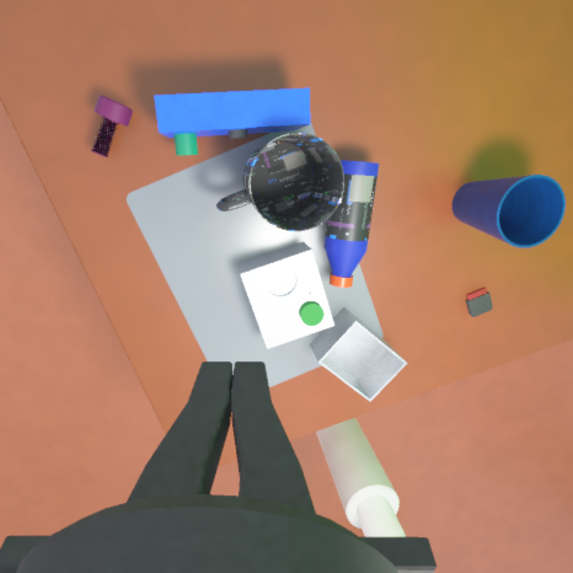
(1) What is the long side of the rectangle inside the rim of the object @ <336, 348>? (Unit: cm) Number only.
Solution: 9.5
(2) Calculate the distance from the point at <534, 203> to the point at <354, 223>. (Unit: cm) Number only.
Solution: 21.7
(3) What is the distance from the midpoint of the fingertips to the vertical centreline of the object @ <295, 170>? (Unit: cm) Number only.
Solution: 8.7
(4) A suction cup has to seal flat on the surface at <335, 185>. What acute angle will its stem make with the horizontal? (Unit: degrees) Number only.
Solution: 1
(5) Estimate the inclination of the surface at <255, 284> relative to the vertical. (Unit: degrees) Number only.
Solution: 90
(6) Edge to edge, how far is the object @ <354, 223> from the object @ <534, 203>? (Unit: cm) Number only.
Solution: 11.9
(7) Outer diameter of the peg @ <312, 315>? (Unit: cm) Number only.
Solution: 3.0
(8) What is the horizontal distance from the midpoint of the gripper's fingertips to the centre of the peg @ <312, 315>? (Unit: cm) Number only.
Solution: 15.9
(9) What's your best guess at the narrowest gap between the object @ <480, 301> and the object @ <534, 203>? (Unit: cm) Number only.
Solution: 9.7
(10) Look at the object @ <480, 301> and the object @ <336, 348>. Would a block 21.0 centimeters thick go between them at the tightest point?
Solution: No.
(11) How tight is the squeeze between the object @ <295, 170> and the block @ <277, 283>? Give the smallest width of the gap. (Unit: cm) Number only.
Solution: 4.2
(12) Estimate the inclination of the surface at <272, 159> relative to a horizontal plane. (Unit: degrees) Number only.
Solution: 0
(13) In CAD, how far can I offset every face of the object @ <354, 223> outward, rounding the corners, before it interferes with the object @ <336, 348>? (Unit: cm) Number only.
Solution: 4.1
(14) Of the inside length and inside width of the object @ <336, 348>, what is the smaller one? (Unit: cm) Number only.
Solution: 6.9
